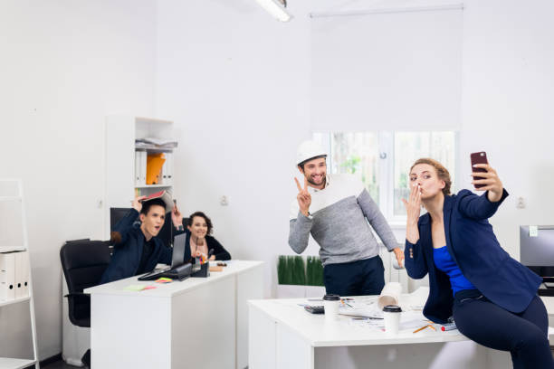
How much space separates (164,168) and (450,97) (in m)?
2.70

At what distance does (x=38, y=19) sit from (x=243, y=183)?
7.65 ft

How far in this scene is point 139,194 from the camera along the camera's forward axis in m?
4.83

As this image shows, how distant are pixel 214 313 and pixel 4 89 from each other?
6.87 feet

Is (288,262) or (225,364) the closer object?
(225,364)

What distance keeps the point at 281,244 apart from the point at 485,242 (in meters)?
3.21

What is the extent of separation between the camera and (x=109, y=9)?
485 centimetres

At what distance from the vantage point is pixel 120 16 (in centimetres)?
500

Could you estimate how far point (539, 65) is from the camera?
15.6ft

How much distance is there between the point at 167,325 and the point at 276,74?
9.96 feet

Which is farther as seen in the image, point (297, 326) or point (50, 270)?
point (50, 270)

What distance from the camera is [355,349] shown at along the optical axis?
253 centimetres

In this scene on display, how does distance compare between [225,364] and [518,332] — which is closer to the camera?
[518,332]

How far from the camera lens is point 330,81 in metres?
5.15

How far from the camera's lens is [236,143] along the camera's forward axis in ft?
17.8

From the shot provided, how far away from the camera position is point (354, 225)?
3.15m

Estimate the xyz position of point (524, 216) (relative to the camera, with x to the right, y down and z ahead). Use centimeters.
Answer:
(218, 28, 478)

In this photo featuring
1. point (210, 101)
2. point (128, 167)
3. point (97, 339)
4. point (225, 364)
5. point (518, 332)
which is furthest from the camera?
point (210, 101)

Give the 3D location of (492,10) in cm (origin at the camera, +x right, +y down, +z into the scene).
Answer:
(192, -155, 483)

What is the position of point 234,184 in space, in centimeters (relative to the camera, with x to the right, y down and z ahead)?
(-42, 0, 543)

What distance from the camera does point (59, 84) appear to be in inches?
165

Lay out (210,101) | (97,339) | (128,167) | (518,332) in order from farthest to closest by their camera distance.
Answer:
(210,101) > (128,167) > (97,339) > (518,332)

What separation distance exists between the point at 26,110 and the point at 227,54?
7.13ft
